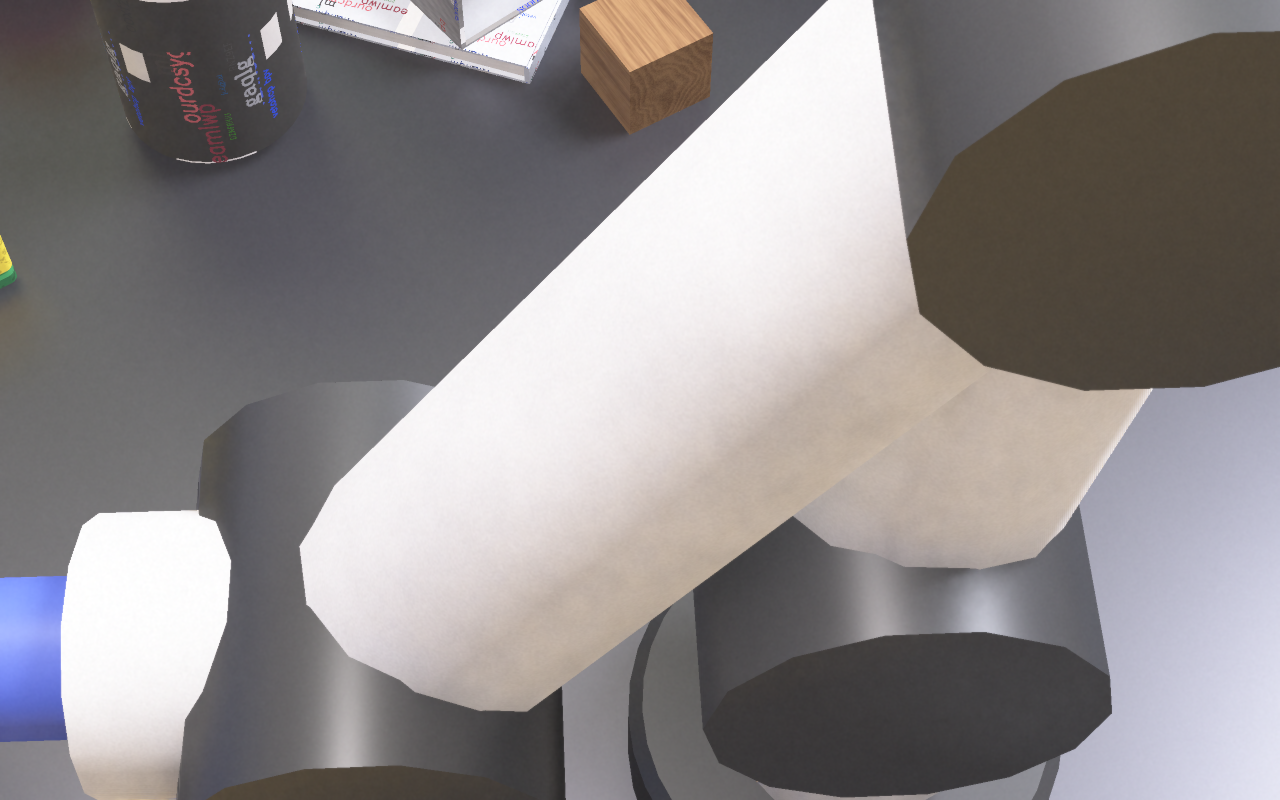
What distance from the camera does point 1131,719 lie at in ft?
2.12

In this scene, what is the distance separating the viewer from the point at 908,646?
46.0 cm

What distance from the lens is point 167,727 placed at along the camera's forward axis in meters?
0.51

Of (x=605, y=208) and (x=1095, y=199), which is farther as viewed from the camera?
(x=605, y=208)

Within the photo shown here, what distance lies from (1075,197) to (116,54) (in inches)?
18.28

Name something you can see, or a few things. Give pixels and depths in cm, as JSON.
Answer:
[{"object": "cube", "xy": [645, 57], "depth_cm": 73.8}]

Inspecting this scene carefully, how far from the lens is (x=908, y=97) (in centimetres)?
33.8

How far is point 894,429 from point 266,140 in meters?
0.39

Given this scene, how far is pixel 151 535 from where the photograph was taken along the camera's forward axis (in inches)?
20.84

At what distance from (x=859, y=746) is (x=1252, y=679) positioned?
0.655 feet

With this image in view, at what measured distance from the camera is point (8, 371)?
0.71m

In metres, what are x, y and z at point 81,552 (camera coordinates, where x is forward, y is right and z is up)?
(0.524, -0.137, -0.037)

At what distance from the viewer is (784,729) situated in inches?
19.48

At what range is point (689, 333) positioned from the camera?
40.1 centimetres

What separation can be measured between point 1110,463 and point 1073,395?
298 millimetres

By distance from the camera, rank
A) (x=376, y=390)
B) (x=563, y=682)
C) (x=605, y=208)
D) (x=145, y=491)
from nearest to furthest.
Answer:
(x=563, y=682) < (x=376, y=390) < (x=145, y=491) < (x=605, y=208)

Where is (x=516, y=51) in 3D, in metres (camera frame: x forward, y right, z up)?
(0.771, -0.044, 0.125)

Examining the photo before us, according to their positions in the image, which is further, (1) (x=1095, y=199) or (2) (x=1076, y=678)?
(2) (x=1076, y=678)
